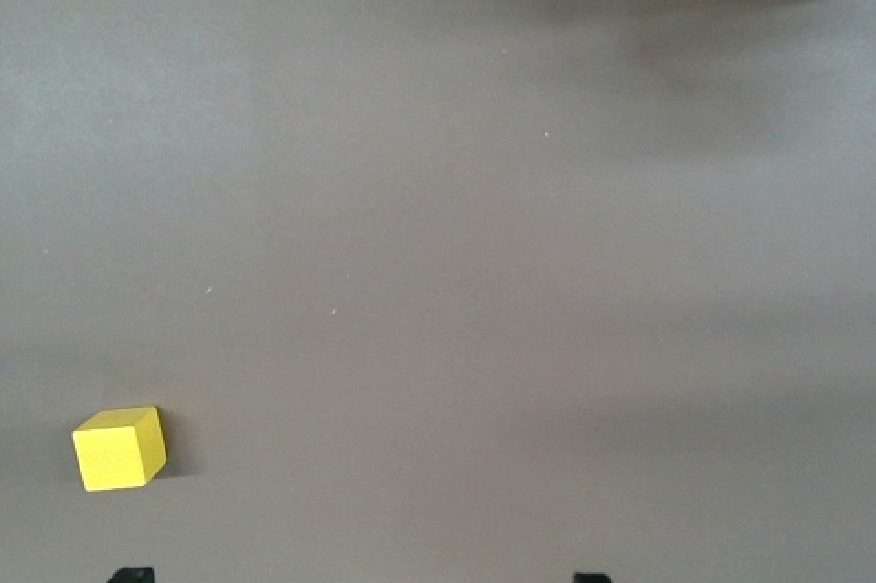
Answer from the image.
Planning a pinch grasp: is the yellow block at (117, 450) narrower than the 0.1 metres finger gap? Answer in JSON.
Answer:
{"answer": true}
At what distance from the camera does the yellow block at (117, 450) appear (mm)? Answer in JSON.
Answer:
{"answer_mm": 533}
